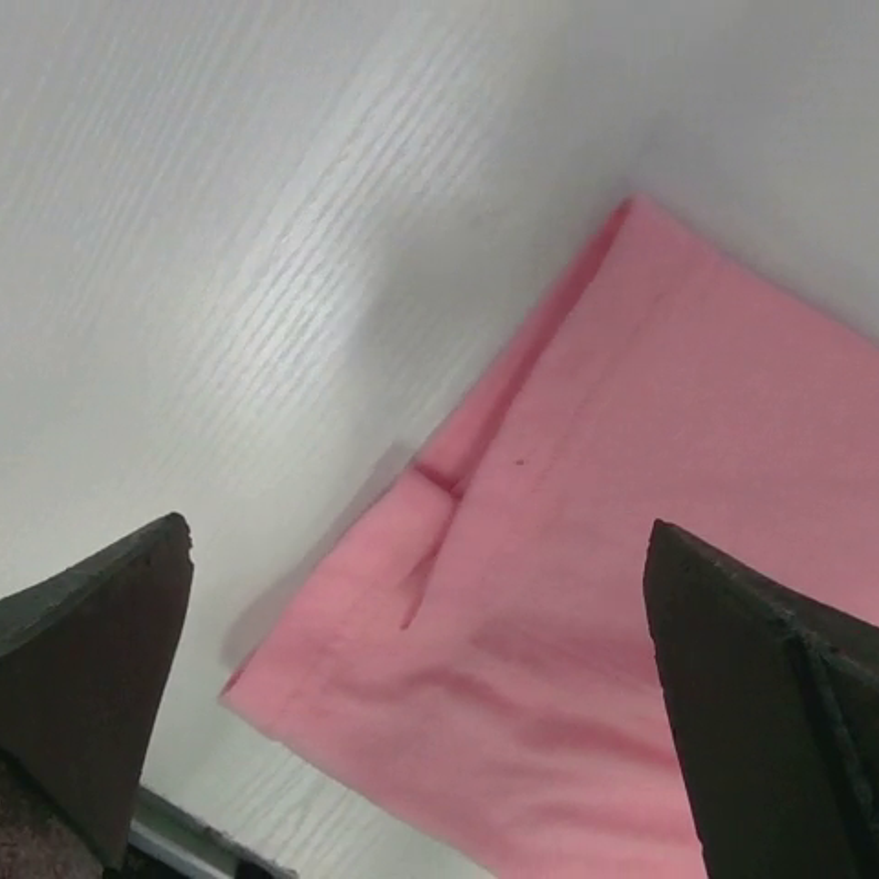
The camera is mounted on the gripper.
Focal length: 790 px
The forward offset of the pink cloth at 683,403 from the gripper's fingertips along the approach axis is 6.1 cm.
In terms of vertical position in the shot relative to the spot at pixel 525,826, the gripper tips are further up.
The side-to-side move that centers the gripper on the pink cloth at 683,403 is 7.1 cm to the right.
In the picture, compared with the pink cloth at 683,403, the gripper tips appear lower.
